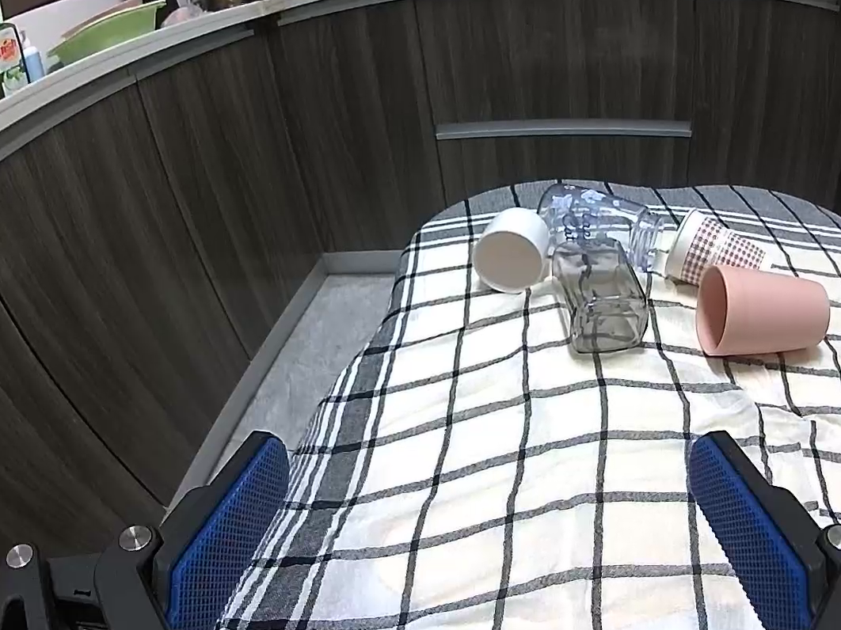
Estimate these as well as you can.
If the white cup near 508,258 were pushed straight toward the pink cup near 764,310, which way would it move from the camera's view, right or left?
Right.

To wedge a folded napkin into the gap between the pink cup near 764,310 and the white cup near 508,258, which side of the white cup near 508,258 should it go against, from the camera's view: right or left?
Right.

